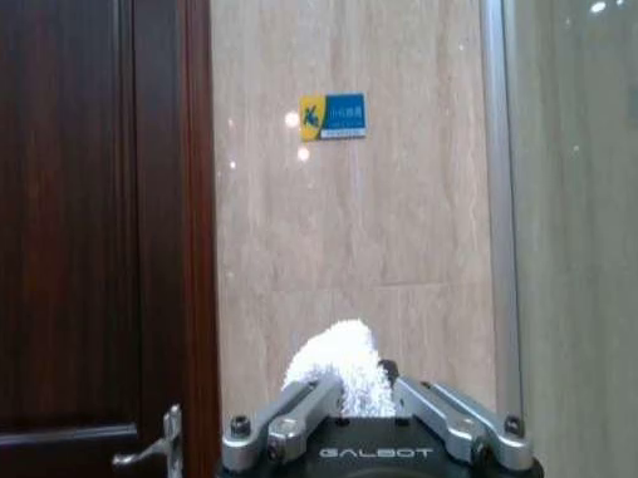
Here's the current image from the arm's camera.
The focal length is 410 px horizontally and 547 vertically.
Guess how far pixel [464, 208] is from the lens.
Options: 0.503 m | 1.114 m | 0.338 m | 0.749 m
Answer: 0.749 m
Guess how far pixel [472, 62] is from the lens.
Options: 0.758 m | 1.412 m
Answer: 0.758 m
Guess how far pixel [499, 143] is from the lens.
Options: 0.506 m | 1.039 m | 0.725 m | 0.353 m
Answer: 0.725 m
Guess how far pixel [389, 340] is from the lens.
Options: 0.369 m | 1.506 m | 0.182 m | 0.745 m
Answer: 0.745 m
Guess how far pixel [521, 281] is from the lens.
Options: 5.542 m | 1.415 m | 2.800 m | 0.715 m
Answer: 0.715 m
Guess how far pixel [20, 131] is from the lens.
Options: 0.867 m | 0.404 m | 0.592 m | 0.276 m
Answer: 0.867 m
